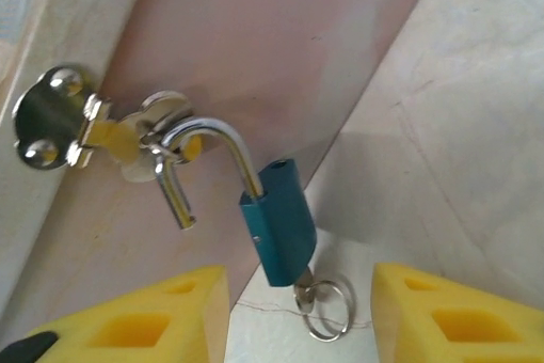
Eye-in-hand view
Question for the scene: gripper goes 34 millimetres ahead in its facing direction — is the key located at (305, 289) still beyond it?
nope
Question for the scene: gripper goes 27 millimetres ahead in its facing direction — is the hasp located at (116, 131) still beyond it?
nope
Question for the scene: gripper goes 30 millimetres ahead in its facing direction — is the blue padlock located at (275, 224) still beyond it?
nope
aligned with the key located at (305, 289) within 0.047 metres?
yep
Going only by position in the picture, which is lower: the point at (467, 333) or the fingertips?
In the picture, the point at (467, 333) appears lower than the fingertips.
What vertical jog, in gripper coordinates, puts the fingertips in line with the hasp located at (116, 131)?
The up/down offset of the hasp located at (116, 131) from the tool axis, in the gripper's frame, is 32 millimetres up.
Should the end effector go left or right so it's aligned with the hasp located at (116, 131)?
For alignment with the hasp located at (116, 131), the direction of travel is left.
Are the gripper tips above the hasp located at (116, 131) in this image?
Nope.
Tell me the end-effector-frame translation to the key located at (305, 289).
In the gripper frame, the offset from the fingertips to the key located at (305, 289) is 2 millimetres right, 23 millimetres down and 20 millimetres forward.
